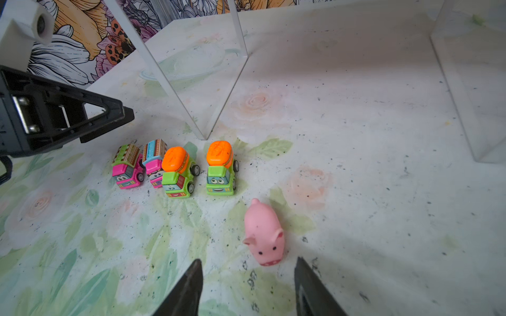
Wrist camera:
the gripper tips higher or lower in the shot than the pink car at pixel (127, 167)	lower
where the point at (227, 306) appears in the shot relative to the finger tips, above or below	below
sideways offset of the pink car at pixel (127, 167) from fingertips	15.0 cm left
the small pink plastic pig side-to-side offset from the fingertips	1.4 cm right
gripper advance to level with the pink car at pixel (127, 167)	14.0 cm
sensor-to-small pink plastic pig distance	13.8 cm
